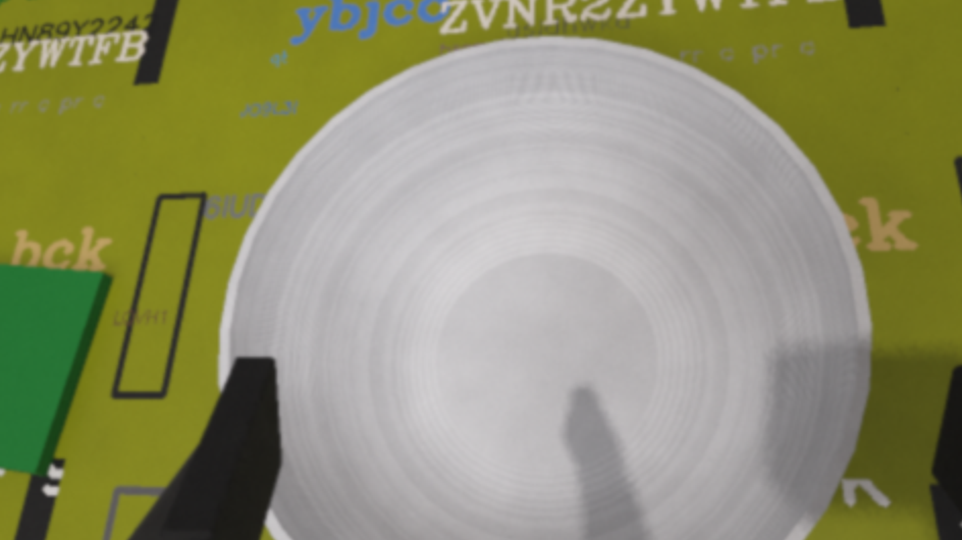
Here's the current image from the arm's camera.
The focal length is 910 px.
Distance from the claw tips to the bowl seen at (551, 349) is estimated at 180 mm.
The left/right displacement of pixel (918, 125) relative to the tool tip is 136 mm right.
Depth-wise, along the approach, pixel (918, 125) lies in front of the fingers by 196 mm.
